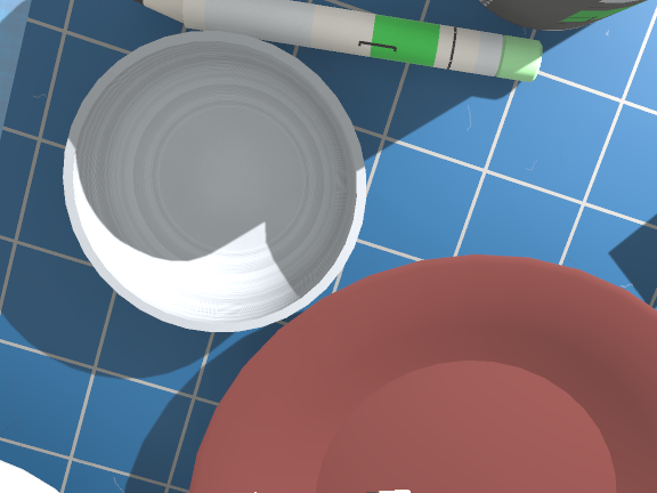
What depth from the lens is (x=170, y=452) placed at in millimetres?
272

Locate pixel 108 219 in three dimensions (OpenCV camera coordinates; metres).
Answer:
(-0.072, -0.009, 0.240)

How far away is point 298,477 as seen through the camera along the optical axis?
0.264 metres

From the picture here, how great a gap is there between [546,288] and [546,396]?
49 millimetres

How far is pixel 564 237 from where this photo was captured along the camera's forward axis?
0.250m

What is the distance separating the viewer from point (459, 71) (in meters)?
0.241

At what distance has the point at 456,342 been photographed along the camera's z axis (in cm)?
25.1

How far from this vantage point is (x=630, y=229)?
0.813 feet

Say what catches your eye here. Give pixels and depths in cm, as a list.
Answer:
- plate (481,409): 25.9 cm
- bowl (215,182): 24.9 cm
- marker (348,31): 22.8 cm

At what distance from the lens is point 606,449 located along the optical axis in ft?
0.850

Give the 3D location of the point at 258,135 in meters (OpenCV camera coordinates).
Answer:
(-0.024, -0.038, 0.245)

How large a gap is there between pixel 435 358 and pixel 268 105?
10.7 cm

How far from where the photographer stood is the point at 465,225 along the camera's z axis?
0.251 metres

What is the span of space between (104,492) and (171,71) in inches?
6.31

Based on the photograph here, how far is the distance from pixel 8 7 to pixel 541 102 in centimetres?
18.2
